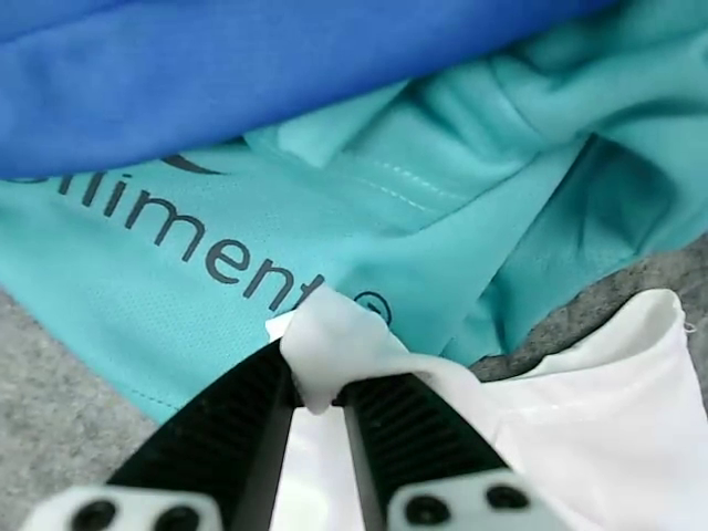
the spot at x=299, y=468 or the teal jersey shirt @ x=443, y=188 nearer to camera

The teal jersey shirt @ x=443, y=188.

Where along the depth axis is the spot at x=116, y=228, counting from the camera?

135 mm.

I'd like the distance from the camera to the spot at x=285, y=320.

142 mm.

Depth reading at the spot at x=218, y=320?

144 mm.

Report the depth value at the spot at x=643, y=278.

152 mm.

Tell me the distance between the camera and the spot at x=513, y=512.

72 mm.

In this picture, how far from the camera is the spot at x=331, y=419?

143 mm.

